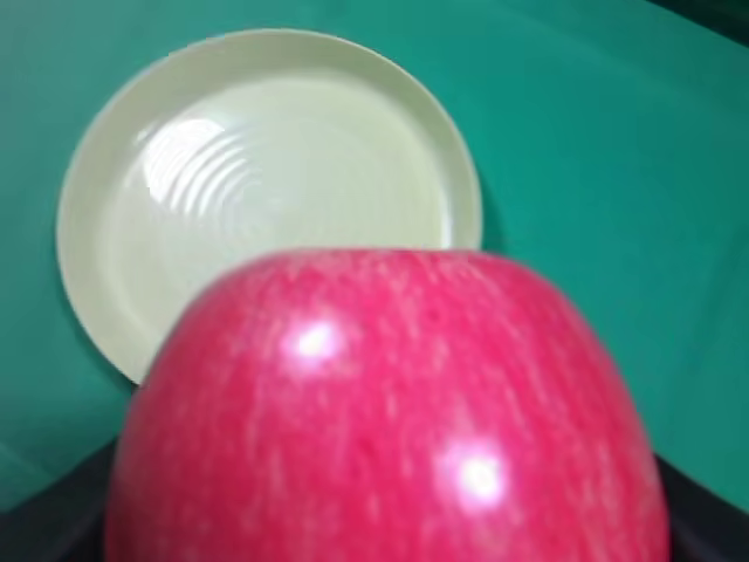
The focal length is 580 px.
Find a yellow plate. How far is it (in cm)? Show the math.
Pixel: (269, 177)
Endpoints: (56, 256), (441, 105)
Span in the image = √((441 - 56)² + (256 - 105)²) = 414 px
True span ≈ 18.5 cm
Depth = focal length × true span / span in the image = 580 × 18.5 / 414 = 25.9 cm
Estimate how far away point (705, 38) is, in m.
0.30
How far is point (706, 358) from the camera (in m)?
0.24
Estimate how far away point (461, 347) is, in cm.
6.8
